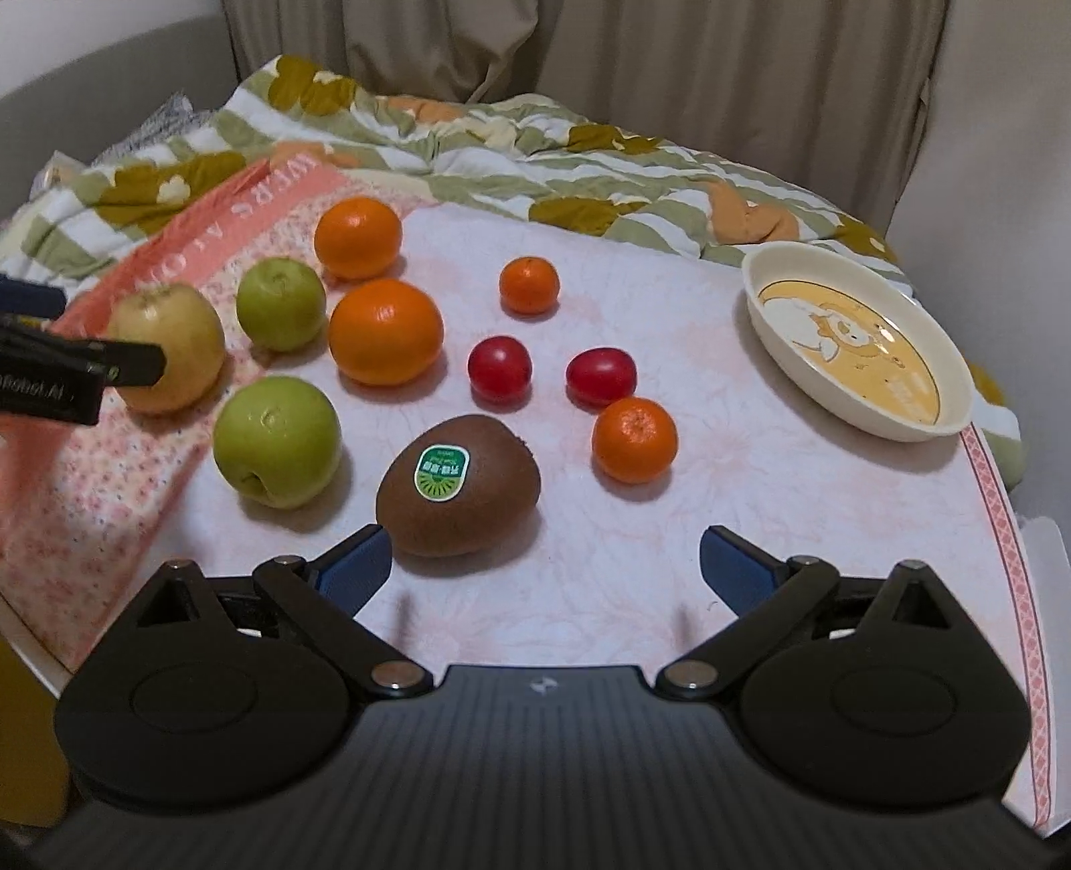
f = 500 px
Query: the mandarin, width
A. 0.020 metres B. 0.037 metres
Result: B.
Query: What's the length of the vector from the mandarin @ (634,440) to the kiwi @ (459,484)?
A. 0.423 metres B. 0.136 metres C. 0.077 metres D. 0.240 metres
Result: C.
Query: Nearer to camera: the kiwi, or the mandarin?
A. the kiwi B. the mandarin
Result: A.
